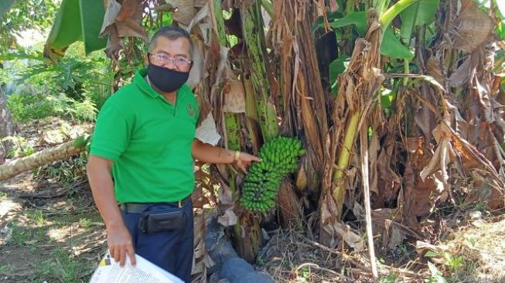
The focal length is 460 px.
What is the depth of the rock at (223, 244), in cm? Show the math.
Edges: (210, 216), (218, 270)
Actual size ≈ 30.1 cm
Size in the image = √((218 − 210)² + (270 − 216)²) = 55 px
Distance = focal length × actual size / size in the image = 460 × 30.1 / 55 = 251.7 cm
